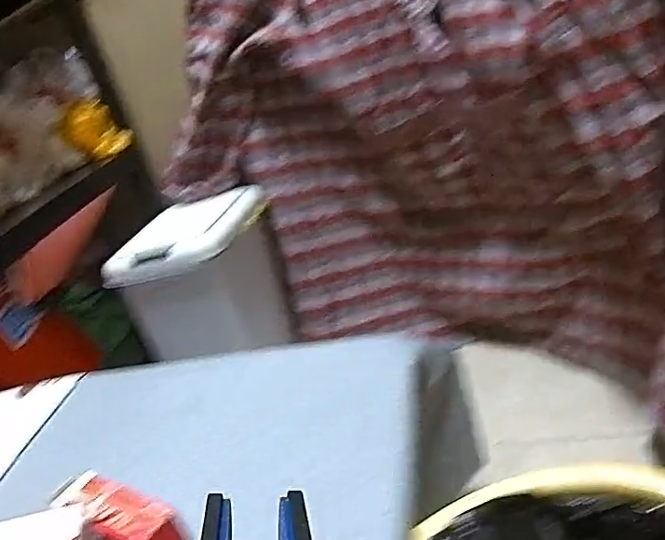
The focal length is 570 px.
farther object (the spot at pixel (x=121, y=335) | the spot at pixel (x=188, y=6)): spot at pixel (x=121, y=335)
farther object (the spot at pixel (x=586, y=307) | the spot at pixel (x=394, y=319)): spot at pixel (x=394, y=319)
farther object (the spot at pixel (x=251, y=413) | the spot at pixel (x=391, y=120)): spot at pixel (x=391, y=120)
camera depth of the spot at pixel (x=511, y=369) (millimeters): 889
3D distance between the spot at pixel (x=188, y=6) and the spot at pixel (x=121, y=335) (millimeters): 588
